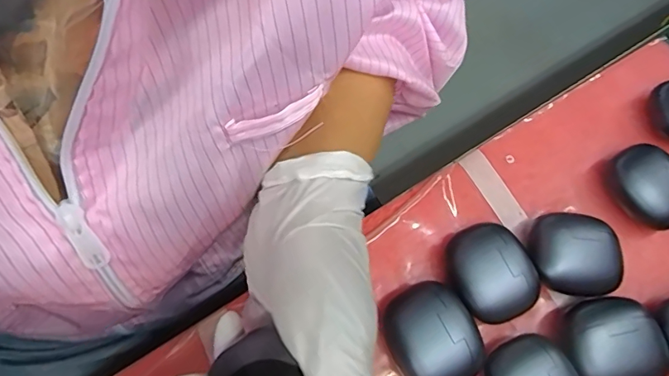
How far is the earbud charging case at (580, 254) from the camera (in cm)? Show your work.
Endpoints: (528, 253), (622, 253)
True size ≈ 6.0 cm
Apparent size = 622 - 528 = 94 px
Focal length ≈ 460 px
Distance = focal length · true size / apparent size = 460 · 6.0 / 94 = 29.4 cm
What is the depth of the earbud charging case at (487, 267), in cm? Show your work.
Endpoints: (464, 228), (518, 316)
True size ≈ 6.4 cm
Apparent size = √((518 - 464)² + (316 - 228)²) = 103 px
Distance = focal length · true size / apparent size = 460 · 6.4 / 103 = 28.6 cm
